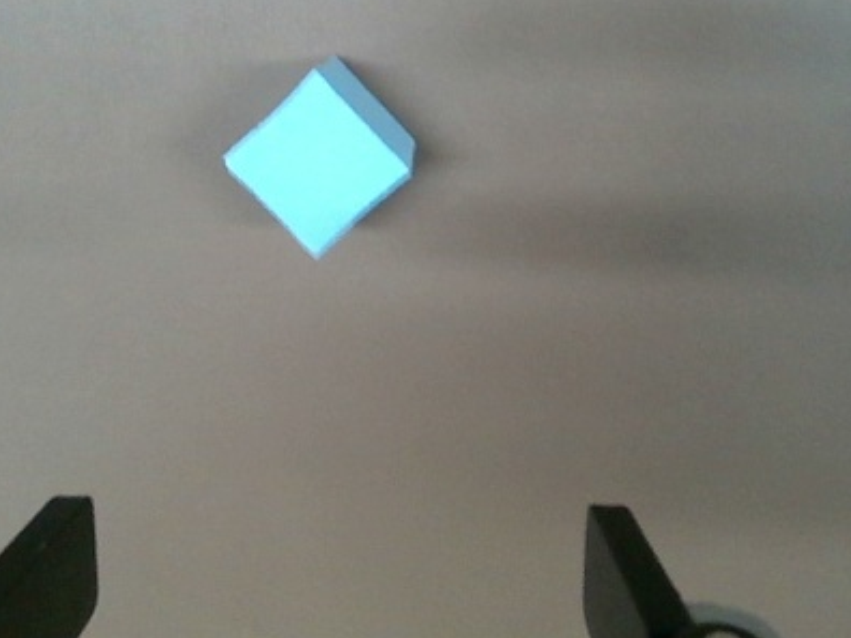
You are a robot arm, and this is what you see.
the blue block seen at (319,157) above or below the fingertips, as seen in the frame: above
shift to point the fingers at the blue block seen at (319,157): 2.2cm left, 7.9cm up
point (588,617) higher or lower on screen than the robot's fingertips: lower
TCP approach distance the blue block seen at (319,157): 20.3cm
